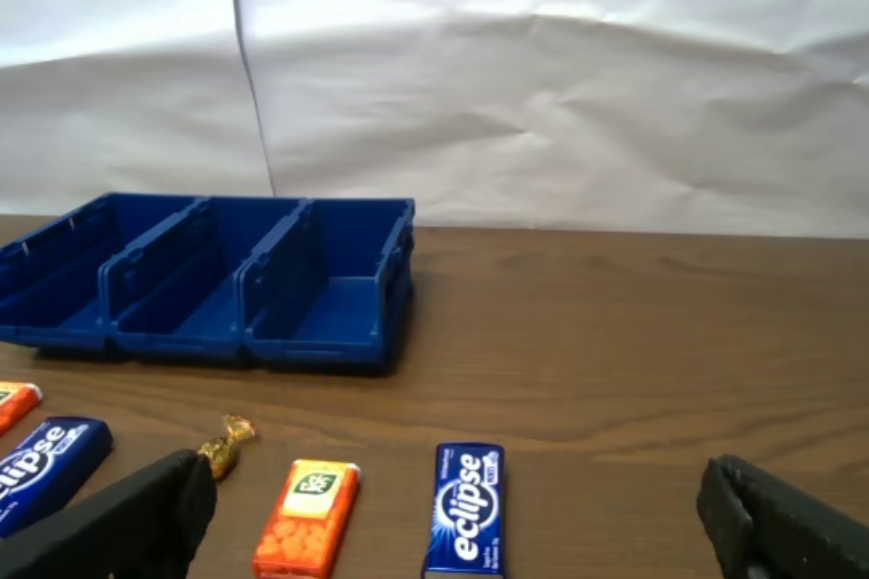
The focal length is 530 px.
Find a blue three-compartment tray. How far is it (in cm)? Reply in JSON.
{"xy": [161, 275], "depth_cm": 41.9}
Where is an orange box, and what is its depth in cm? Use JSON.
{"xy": [296, 549], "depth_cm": 25.2}
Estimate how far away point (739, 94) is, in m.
0.531
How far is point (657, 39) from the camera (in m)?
0.512
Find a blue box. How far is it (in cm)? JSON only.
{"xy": [465, 547], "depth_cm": 24.4}
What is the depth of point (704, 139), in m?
0.556
